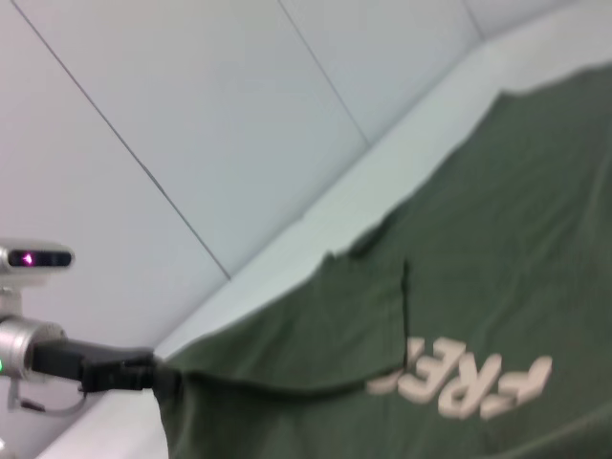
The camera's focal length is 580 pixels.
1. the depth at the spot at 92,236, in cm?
85.4 cm
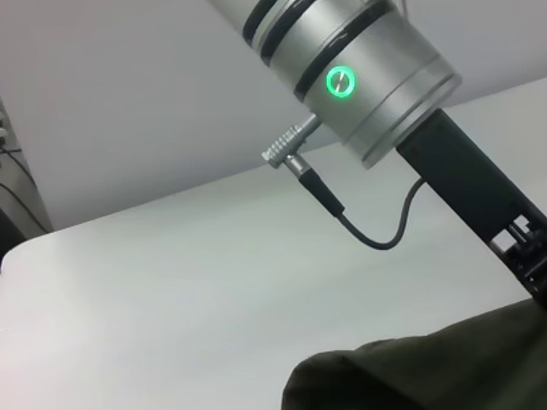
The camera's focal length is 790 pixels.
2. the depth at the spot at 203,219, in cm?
69.5 cm
